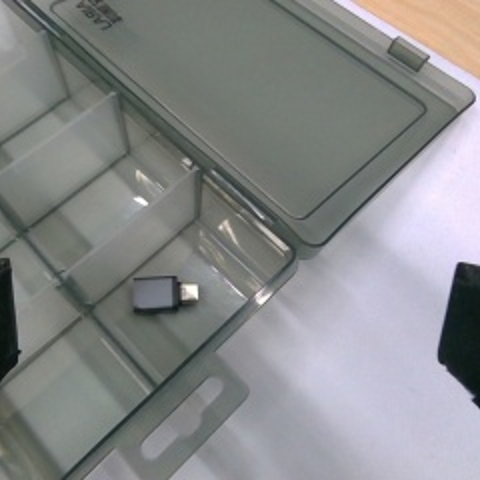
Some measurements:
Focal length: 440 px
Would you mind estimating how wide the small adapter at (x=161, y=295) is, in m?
About 0.014 m
